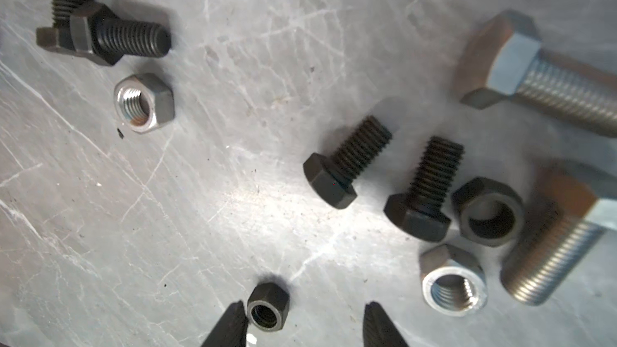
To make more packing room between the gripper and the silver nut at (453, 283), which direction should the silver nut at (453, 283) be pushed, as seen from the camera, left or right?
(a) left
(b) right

b

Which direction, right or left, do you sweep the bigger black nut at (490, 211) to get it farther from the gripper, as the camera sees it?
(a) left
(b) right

b

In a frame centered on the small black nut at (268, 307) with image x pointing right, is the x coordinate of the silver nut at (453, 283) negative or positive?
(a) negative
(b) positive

b

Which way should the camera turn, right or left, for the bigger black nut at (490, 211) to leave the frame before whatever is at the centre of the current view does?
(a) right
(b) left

b

